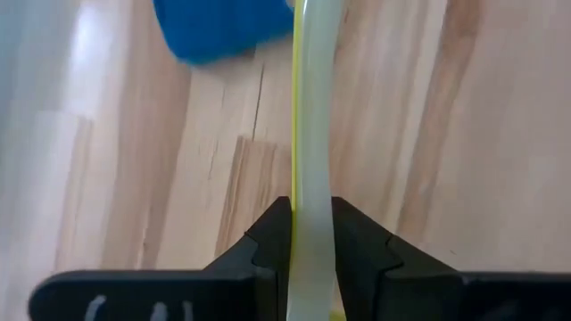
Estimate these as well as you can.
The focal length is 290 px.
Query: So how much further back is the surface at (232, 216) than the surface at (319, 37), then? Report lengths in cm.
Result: 5.6 cm.
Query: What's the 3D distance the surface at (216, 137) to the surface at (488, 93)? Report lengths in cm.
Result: 13.8 cm.
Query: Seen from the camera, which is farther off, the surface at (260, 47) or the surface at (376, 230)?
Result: The surface at (260, 47).
